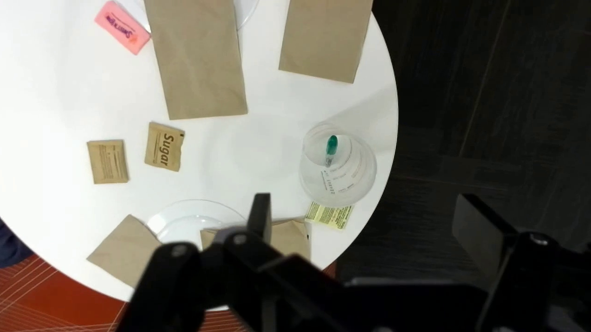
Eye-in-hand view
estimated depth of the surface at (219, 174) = 501 millimeters
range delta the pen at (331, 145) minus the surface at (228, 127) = -94 millimeters
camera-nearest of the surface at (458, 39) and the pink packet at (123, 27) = The pink packet at (123, 27)
